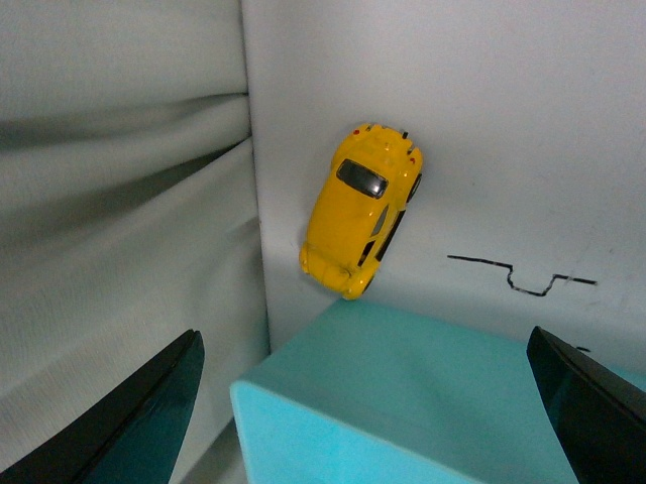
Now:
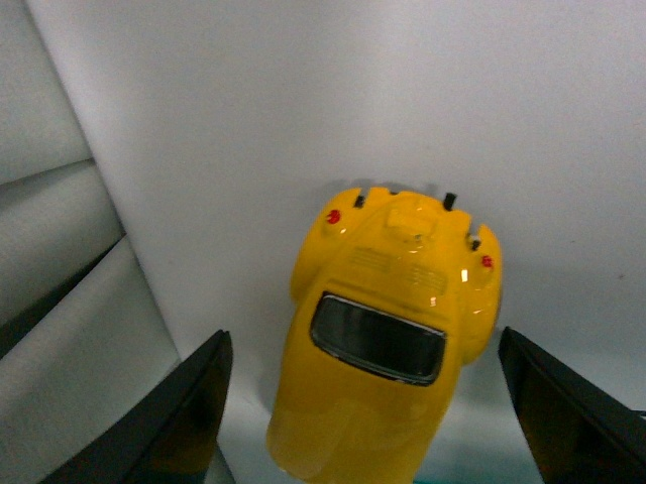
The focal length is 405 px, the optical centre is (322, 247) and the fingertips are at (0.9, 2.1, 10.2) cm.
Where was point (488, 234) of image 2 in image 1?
[417, 151]
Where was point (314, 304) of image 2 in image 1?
[340, 163]
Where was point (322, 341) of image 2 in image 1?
[340, 176]
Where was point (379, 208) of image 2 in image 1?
[375, 132]
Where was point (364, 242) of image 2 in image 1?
[366, 143]
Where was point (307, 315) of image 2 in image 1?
[337, 167]
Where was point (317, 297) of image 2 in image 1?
[342, 161]
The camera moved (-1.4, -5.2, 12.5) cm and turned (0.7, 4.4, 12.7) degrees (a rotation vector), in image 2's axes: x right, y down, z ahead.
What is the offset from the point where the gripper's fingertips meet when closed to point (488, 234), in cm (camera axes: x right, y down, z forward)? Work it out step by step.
Match in image 1: (417, 151)
Lens distortion: small
With the camera's turn undone = (417, 151) rotated by (-0.7, -4.4, -12.7) degrees = (362, 143)
Disparity in x = 362 - 488 = -126 px
Pixels from centre = 362 - 322 = 40 px
Depth = (focal length * move right - pixels from centre * move ahead) / disparity = (405 * (-1.4) - 40 * 12.5) / (-126) = (-567 - 500) / (-126) = -1067 / (-126) = 8.5 cm
Right of the camera = (x - centre x) * depth / focal length = (488 - 322) * 8.5 / 405 = 3.5 cm
Down from the camera = (y - centre y) * depth / focal length = (234 - 247) * 8.5 / 405 = -0.3 cm
Offset = (right, down, depth) - fingertips = (3.5, -0.3, 8.5) - (0.9, 2.1, 10.2) = (2.6, -2.4, -1.7) cm
Is that point where the fingertips would close? no
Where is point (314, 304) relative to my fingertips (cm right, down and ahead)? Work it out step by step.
Match in image 1: (340, 163)
Lens distortion: small
With the camera's turn undone = (340, 163) rotated by (-0.7, -4.4, -12.7) degrees = (291, 170)
Disparity in y = 170 - 304 = -134 px
Pixels from centre = 170 - 247 = -77 px
Depth = (focal length * move down - pixels from centre * move ahead) / disparity = (405 * (-5.2) - (-77) * 12.5) / (-134) = (-2106 - (-962.5)) / (-134) = -1143.5 / (-134) = 8.5 cm
Right of the camera = (x - centre x) * depth / focal length = (314 - 322) * 8.5 / 405 = -0.2 cm
Down from the camera = (y - centre y) * depth / focal length = (304 - 247) * 8.5 / 405 = 1.2 cm
Offset = (right, down, depth) - fingertips = (-0.2, 1.2, 8.5) - (0.9, 2.1, 10.2) = (-1.1, -0.9, -1.7) cm
Is that point where the fingertips would close? maybe
